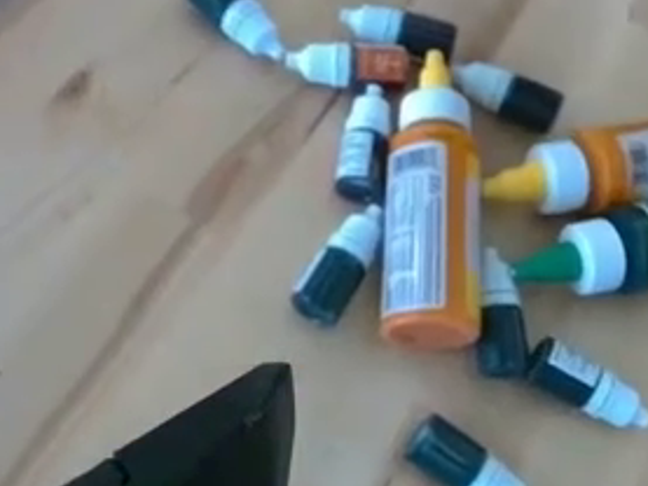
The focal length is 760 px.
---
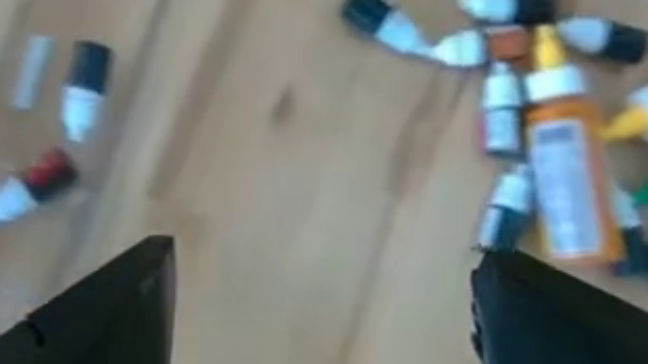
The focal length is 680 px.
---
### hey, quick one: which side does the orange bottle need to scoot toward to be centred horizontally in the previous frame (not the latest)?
left

